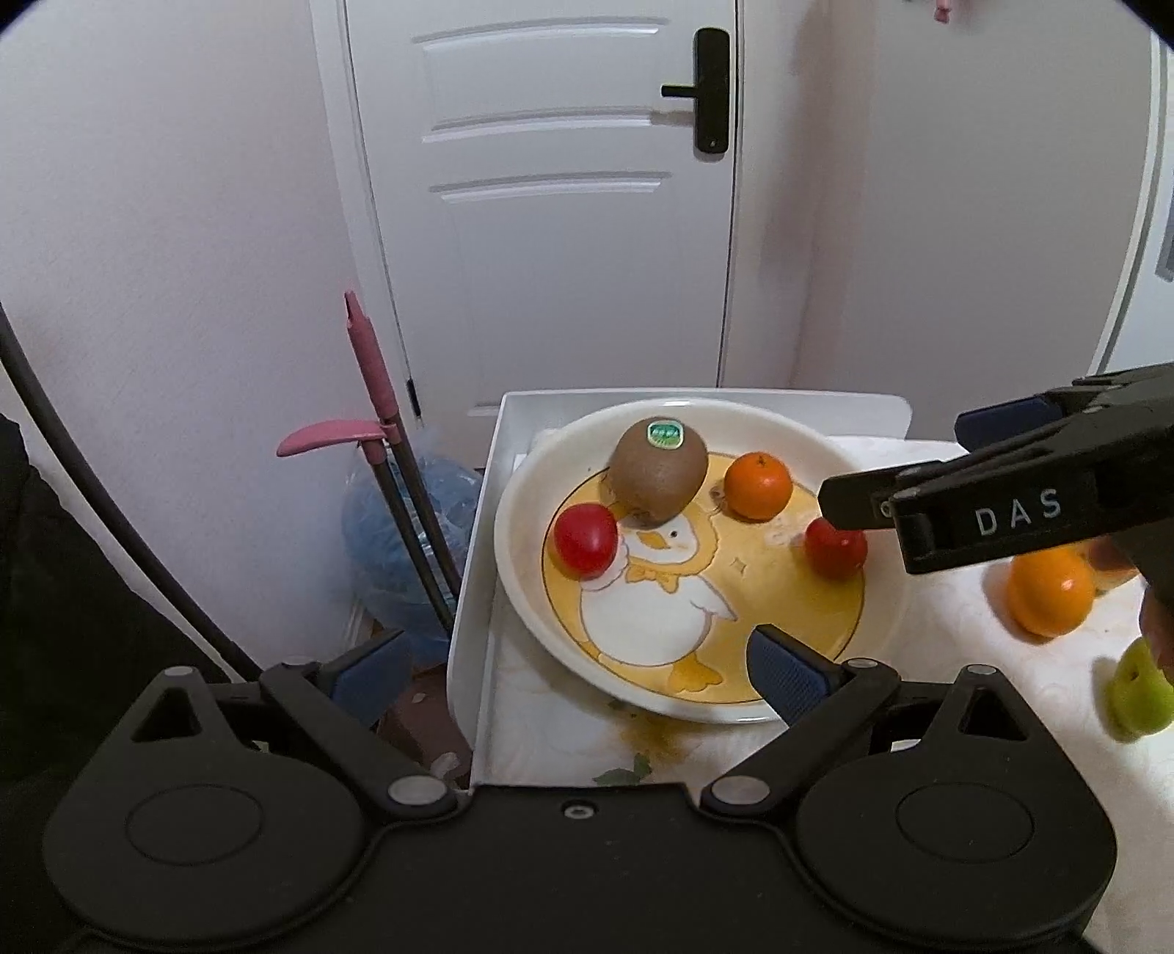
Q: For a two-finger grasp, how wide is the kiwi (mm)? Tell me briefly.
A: 48 mm
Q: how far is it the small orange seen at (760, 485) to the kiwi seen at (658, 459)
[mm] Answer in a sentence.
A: That's roughly 55 mm.
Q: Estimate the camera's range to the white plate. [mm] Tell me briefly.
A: Looks like 303 mm.
